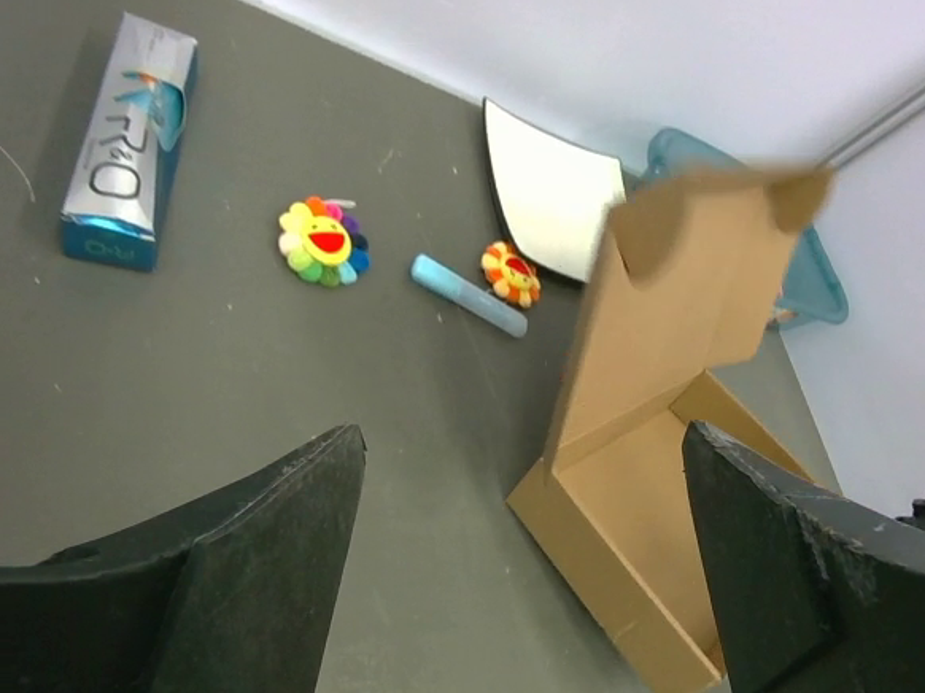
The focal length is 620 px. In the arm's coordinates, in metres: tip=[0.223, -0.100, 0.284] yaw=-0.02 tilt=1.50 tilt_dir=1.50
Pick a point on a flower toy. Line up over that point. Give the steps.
Flower toy: pixel (323, 245)
Where the gripper would land: (228, 628)
Gap right in the picture ≈ -0.008 m (measured parallel to the ground, though from here the point appears right of the landing spot)
Gap up in the picture ≈ 0.265 m
Picture right, in the arm's axes = (cos(yaw), sin(yaw)) = (cos(-0.02), sin(-0.02)) = (1.000, -0.020)
Picture up, in the arm's axes = (-sin(yaw), cos(yaw)) = (0.020, 1.000)
Move = gap right × picture right + gap up × picture up = -0.008 × (1.000, -0.020) + 0.265 × (0.020, 1.000) = (-0.003, 0.265) m
Goal = tip + move = (0.223, -0.100) + (-0.003, 0.265) = (0.220, 0.165) m
Length of the move = √((-0.003)² + 0.265²) = 0.265 m
Lined up already (within 0.02 m)? 0.265 ≥ 0.02, so no
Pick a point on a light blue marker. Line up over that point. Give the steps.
Light blue marker: pixel (429, 272)
Where the gripper would land: (228, 628)
Gap right in the picture ≈ 0.081 m
Gap up in the picture ≈ 0.286 m
Picture right, in the arm's axes = (cos(yaw), sin(yaw)) = (cos(-0.02), sin(-0.02)) = (1.000, -0.020)
Picture up, in the arm's axes = (-sin(yaw), cos(yaw)) = (0.020, 1.000)
Move = gap right × picture right + gap up × picture up = 0.081 × (1.000, -0.020) + 0.286 × (0.020, 1.000) = (0.087, 0.284) m
Goal = tip + move = (0.223, -0.100) + (0.087, 0.284) = (0.310, 0.184) m
Length of the move = √(0.087² + 0.284²) = 0.297 m
Lined up already (within 0.02 m)? 0.297 ≥ 0.02, so no
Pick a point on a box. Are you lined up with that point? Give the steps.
Box: pixel (121, 181)
Where the gripper would land: (228, 628)
Gap right in the picture ≈ -0.134 m
Gap up in the picture ≈ 0.217 m
Picture right, in the arm's axes = (cos(yaw), sin(yaw)) = (cos(-0.02), sin(-0.02)) = (1.000, -0.020)
Picture up, in the arm's axes = (-sin(yaw), cos(yaw)) = (0.020, 1.000)
Move = gap right × picture right + gap up × picture up = -0.134 × (1.000, -0.020) + 0.217 × (0.020, 1.000) = (-0.130, 0.220) m
Goal = tip + move = (0.223, -0.100) + (-0.130, 0.220) = (0.093, 0.120) m
Length of the move = √((-0.130)² + 0.220²) = 0.256 m
Lined up (within 0.02 m)? 0.256 ≥ 0.02, so no
